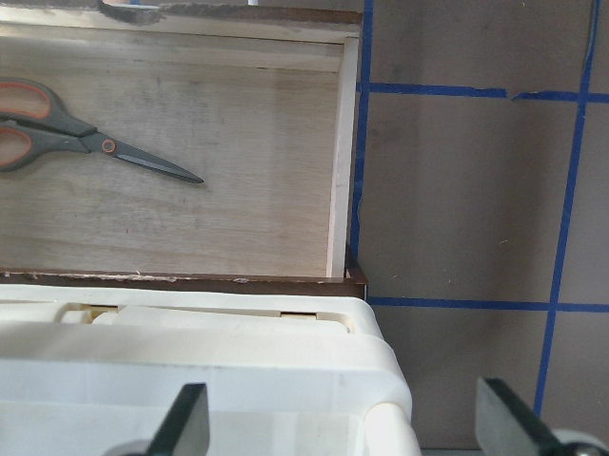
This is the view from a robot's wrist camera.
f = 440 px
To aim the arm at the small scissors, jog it 23.2 centimeters left and 11.5 centimeters up.
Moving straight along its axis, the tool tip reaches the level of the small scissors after 20.2 centimeters.
